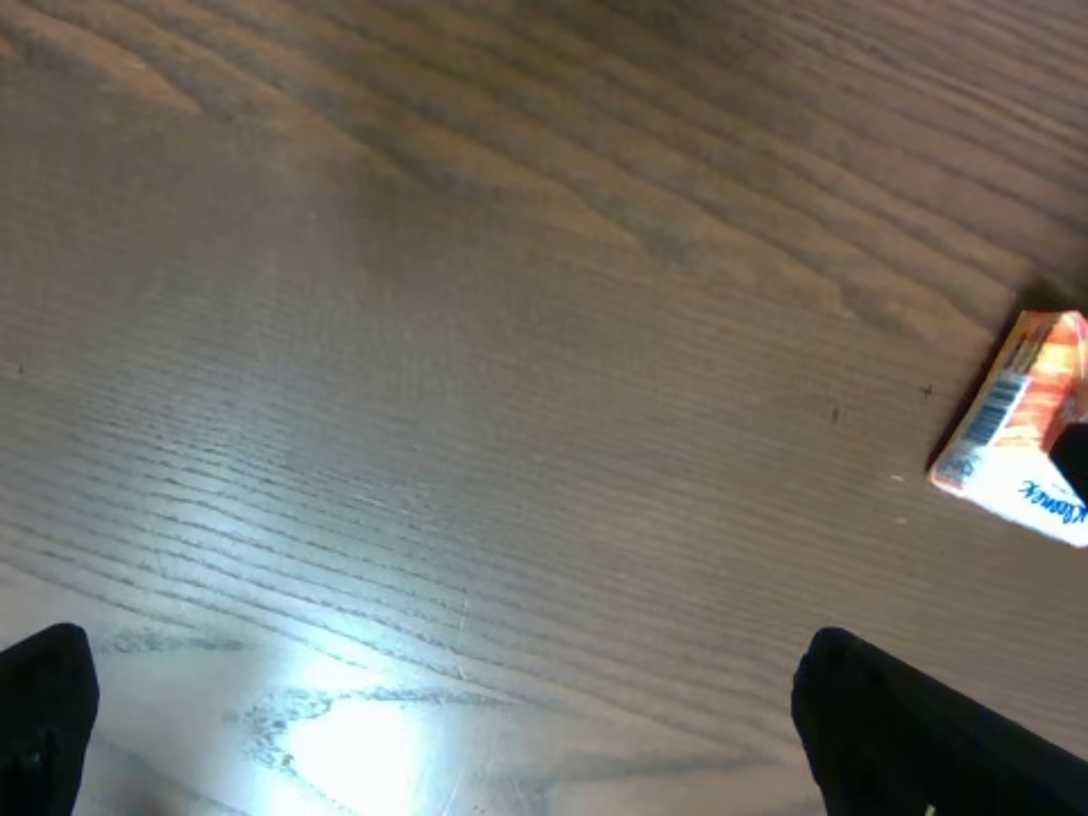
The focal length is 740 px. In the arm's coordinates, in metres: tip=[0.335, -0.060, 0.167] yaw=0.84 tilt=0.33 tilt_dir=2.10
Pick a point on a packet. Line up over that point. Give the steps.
Packet: pixel (1073, 375)
Where the gripper would land: (387, 433)
Offset right in the picture ~ 0.244 m
Offset up in the picture ~ 0.026 m
Picture right, in the arm's axes = (cos(yaw), sin(yaw)) = (cos(0.84), sin(0.84)) = (0.667, 0.745)
Picture up, in the arm's axes = (-sin(yaw), cos(yaw)) = (-0.745, 0.667)
Move = offset right * picture right + offset up * picture up = 0.244 * (0.667, 0.745) + 0.026 * (-0.745, 0.667) = (0.143, 0.199) m
New position = tip + move = (0.335, -0.060) + (0.143, 0.199) = (0.478, 0.139) m
Length of the move = sqrt(0.143**2 + 0.199**2) = 0.245 m
Lined up before the move (within 0.02 m)? 0.245 >= 0.02, so no
